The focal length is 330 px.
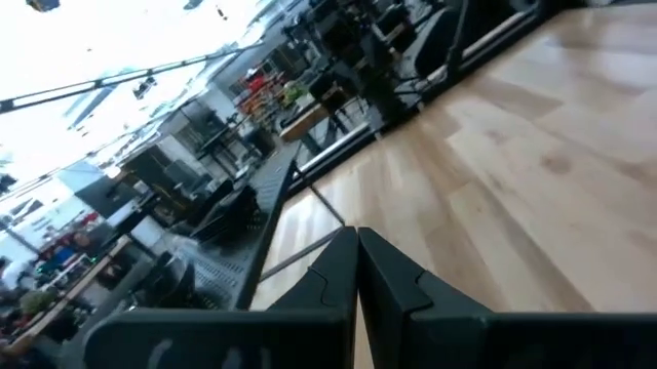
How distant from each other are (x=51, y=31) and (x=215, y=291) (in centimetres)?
416.7

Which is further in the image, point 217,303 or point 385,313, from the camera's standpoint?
point 217,303

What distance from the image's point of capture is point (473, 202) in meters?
0.340

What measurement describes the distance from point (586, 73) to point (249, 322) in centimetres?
48.3

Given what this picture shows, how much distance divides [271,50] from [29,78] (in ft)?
7.935

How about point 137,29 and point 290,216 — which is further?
point 137,29

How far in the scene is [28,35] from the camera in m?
3.006

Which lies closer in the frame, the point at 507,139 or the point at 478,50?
the point at 507,139

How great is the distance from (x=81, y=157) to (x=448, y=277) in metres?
4.522

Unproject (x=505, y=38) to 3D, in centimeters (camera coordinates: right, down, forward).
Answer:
(32.0, -27.3, 60.3)

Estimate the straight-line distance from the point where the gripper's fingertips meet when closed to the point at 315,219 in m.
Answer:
0.441

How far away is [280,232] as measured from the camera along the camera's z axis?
605mm

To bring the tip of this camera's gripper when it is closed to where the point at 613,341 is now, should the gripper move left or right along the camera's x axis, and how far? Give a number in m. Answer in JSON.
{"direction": "right", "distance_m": 0.021}

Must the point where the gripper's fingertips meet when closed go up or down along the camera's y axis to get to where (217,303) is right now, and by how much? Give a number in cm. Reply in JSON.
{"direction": "down", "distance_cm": 5.7}

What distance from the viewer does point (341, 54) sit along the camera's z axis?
521 millimetres

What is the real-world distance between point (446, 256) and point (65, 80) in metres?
4.389

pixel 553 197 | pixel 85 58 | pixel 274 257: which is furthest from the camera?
pixel 85 58

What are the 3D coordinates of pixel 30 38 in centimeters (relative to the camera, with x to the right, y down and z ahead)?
(-276.6, -137.2, 302.9)

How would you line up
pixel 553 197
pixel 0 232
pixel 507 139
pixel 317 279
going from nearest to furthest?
pixel 317 279 < pixel 553 197 < pixel 507 139 < pixel 0 232

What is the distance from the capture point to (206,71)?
3.889m

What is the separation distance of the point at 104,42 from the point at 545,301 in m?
4.423

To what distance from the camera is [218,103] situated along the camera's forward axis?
154.70 inches

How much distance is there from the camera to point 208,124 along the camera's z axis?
3.920 m

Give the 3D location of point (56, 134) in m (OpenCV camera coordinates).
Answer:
(-2.984, -0.573, 3.577)

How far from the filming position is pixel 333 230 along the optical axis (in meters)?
0.486

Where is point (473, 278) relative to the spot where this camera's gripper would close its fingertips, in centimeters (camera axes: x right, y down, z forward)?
(10.7, 5.5, 16.1)

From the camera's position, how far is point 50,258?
9.220 feet
